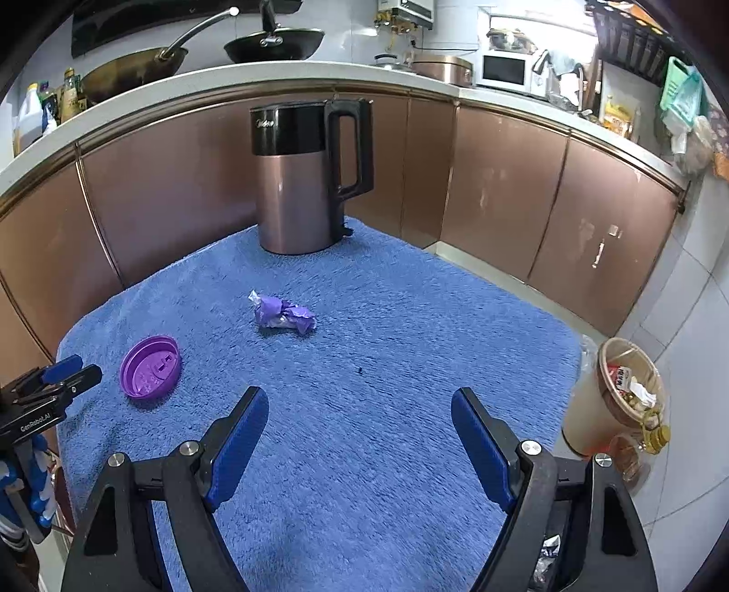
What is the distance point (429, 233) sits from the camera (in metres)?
1.144

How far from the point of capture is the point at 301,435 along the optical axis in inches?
8.53

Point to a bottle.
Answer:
(638,449)

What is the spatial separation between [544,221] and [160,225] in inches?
44.89

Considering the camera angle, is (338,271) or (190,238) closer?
(338,271)

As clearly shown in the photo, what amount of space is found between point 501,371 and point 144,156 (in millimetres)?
622

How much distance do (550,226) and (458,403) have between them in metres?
1.026

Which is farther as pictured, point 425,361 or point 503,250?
point 503,250

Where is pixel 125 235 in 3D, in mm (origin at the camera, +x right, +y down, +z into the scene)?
(-430, -145, 367)

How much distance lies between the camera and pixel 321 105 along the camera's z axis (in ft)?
0.969

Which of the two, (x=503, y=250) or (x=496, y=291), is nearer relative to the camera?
(x=496, y=291)

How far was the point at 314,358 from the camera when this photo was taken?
0.280 metres

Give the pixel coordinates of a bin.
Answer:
(631, 387)

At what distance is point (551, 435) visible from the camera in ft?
0.668

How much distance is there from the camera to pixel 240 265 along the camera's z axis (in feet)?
1.338

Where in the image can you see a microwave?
[504,68]

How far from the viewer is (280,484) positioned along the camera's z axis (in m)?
0.183

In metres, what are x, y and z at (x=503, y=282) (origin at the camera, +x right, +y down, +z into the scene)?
(0.613, -0.139, 1.086)

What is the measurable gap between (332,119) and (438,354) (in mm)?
332

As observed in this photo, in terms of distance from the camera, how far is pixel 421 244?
3.741 feet
